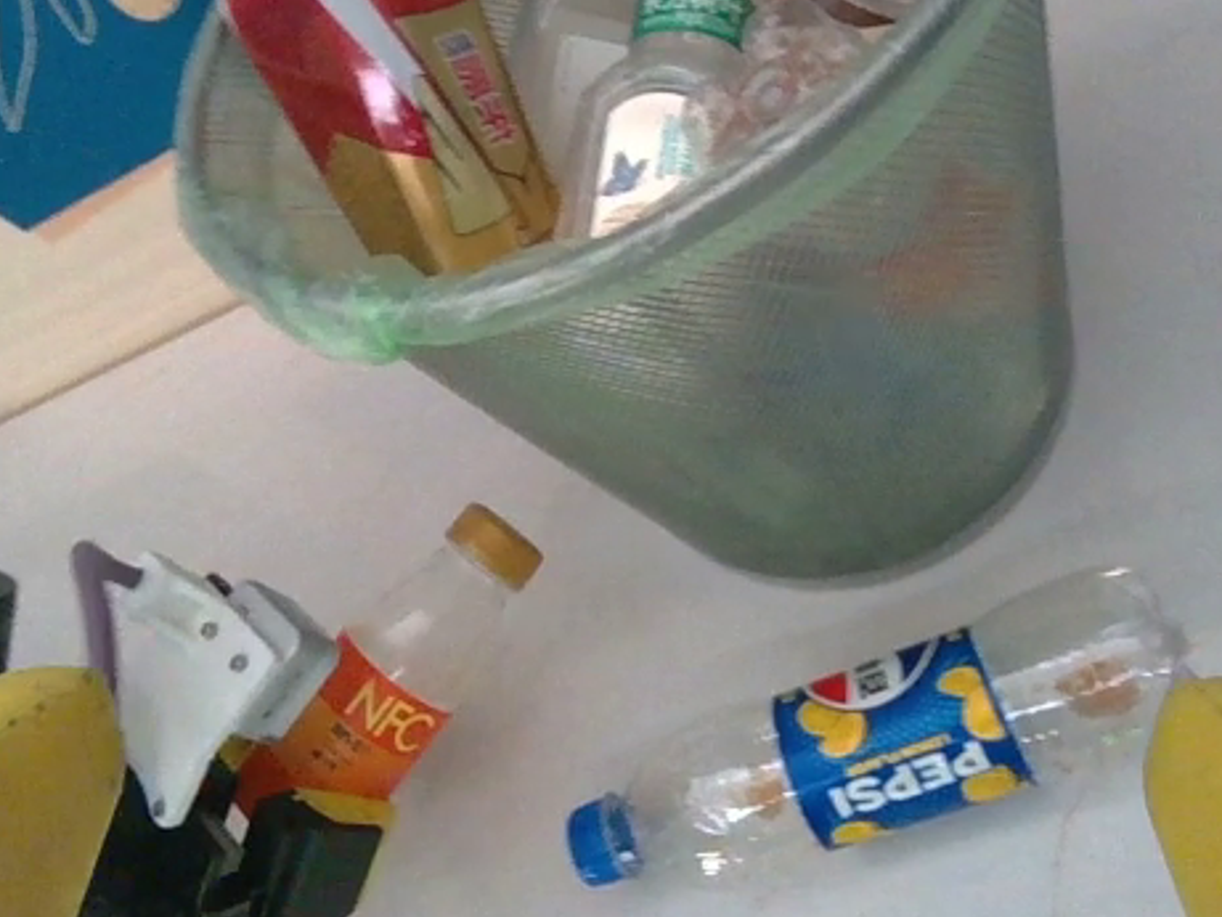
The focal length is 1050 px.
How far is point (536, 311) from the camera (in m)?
0.21
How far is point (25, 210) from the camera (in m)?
0.64
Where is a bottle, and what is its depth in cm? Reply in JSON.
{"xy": [1027, 695], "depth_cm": 33.8}
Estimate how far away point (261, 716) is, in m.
0.35
